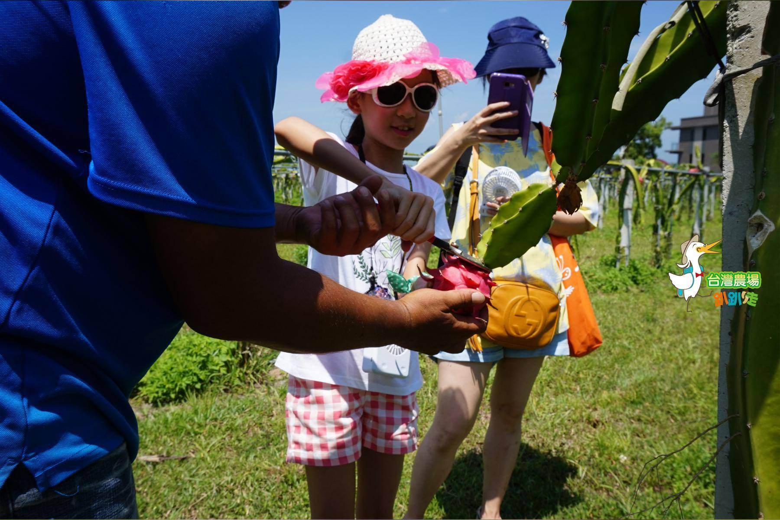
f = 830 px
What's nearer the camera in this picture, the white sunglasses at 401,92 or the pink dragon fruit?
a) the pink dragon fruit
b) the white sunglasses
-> a)
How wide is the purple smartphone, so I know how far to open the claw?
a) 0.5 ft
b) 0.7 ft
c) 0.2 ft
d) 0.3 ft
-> d)
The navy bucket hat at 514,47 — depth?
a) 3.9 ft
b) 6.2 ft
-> b)
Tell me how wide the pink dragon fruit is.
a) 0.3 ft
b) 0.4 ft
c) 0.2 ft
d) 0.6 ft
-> a)
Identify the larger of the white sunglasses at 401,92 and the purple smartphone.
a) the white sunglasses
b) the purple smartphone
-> b)
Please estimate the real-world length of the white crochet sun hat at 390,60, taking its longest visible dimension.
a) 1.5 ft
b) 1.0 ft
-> b)
